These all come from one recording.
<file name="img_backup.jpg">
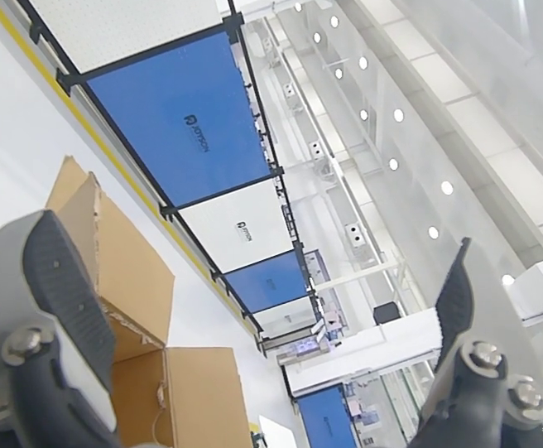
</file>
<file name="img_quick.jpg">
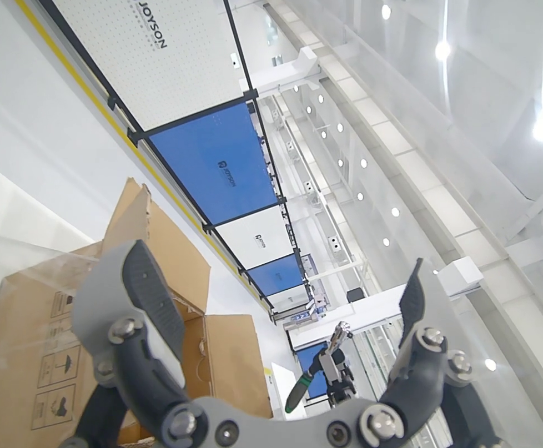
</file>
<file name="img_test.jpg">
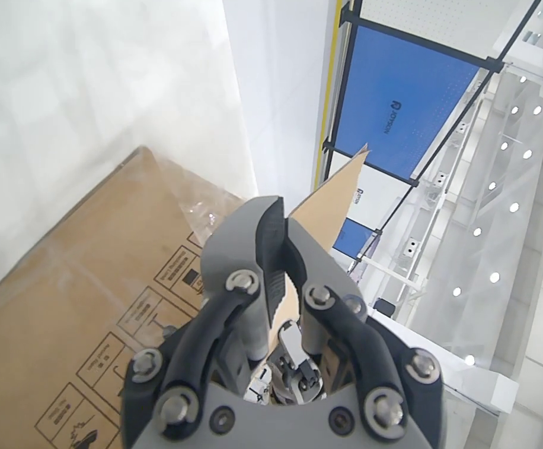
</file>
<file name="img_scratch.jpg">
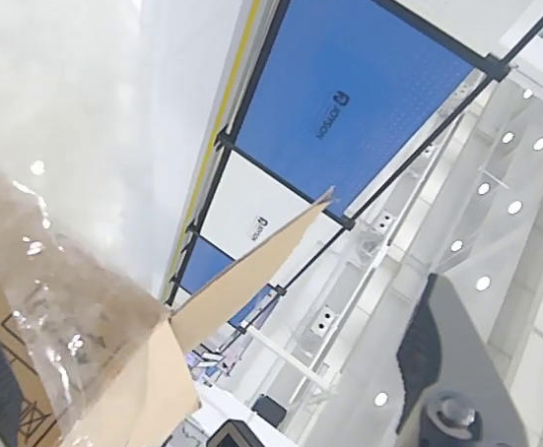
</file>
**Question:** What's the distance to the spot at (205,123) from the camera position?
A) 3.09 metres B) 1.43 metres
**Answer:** A

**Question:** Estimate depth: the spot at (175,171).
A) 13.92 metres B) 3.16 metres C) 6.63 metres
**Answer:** B

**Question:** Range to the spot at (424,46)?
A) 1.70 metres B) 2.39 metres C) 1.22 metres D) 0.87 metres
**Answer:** B

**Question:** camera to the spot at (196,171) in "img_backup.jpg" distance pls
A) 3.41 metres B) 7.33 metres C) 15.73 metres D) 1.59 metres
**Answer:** A

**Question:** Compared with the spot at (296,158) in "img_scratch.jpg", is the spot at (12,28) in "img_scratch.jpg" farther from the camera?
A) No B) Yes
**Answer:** A

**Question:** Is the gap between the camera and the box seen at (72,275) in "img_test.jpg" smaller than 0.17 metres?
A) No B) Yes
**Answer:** A

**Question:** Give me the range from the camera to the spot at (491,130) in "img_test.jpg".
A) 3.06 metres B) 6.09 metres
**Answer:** B

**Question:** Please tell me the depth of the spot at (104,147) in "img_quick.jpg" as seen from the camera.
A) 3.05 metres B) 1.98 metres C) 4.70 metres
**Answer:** B

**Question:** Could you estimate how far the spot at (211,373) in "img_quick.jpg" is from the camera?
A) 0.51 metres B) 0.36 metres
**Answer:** A

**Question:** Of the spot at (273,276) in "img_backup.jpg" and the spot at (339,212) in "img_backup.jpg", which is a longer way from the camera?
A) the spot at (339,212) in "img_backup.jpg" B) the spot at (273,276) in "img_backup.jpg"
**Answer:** A

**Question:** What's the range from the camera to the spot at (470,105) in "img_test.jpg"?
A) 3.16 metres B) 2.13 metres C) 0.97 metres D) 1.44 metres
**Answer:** B

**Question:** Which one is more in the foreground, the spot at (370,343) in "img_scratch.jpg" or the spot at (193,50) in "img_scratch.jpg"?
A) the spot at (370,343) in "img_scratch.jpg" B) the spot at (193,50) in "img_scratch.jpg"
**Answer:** B

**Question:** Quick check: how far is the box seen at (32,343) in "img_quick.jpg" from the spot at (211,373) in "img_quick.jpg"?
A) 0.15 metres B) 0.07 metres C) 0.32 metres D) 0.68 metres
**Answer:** C

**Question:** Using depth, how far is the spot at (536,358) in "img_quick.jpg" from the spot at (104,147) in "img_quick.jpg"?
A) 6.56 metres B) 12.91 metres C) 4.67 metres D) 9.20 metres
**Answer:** A

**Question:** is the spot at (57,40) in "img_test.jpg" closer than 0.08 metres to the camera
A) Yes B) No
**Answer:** B

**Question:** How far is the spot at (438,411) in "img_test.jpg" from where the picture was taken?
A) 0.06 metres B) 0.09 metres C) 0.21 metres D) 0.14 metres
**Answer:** A

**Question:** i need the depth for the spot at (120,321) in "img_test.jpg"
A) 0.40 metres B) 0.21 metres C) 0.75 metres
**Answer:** B

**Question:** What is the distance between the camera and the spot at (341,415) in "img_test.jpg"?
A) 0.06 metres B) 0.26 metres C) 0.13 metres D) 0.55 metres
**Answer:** A

